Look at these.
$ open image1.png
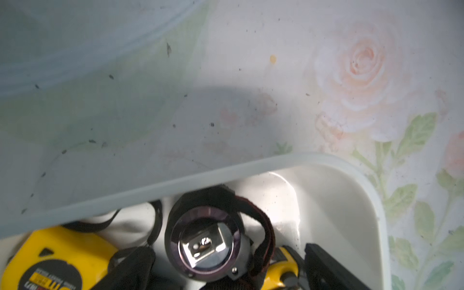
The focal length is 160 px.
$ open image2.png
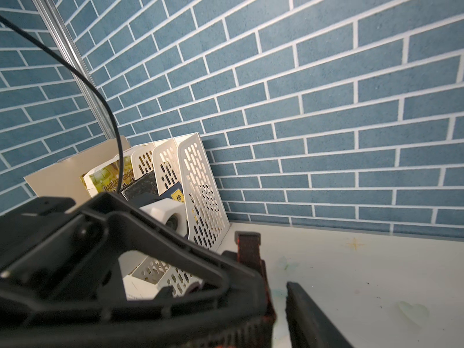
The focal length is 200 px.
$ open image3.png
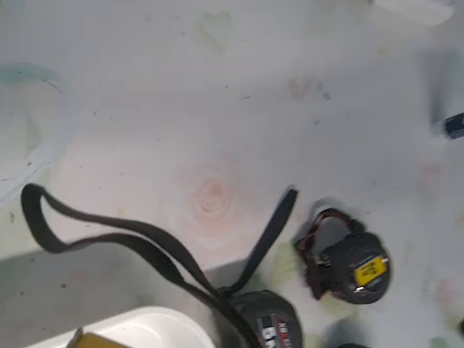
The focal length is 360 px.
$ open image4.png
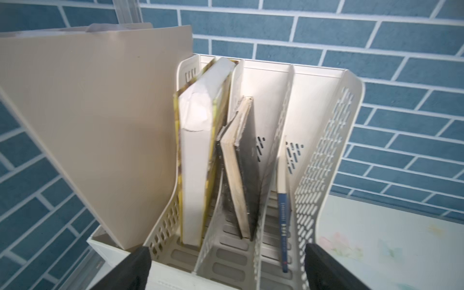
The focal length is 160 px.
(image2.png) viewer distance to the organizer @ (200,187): 46 centimetres
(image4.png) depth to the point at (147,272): 9 centimetres
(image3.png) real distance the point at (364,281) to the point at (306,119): 16 centimetres
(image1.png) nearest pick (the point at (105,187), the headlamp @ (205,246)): The headlamp @ (205,246)
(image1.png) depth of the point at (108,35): 11 centimetres
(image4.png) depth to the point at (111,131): 16 centimetres
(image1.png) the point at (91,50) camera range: 11 centimetres
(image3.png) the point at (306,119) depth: 40 centimetres
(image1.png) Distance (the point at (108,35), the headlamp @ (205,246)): 15 centimetres
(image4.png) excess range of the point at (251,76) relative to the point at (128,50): 13 centimetres
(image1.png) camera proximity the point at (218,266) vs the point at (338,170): The point at (338,170)
